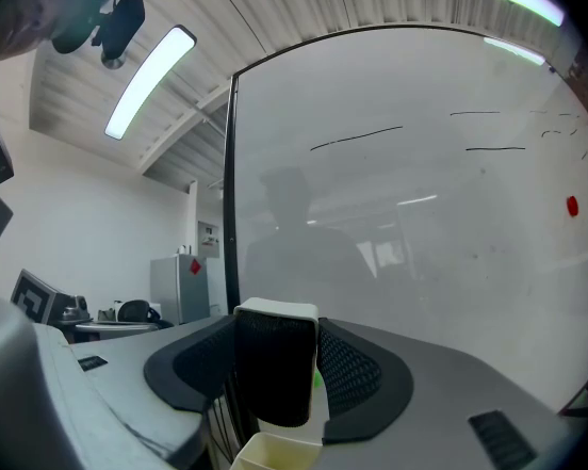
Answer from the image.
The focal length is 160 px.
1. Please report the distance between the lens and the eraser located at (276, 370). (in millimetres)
approx. 83 millimetres
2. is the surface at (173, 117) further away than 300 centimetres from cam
no
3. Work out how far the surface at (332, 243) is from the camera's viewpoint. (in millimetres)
approx. 192 millimetres
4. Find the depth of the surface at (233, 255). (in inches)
approx. 9.2 inches
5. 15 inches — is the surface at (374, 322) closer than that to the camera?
yes
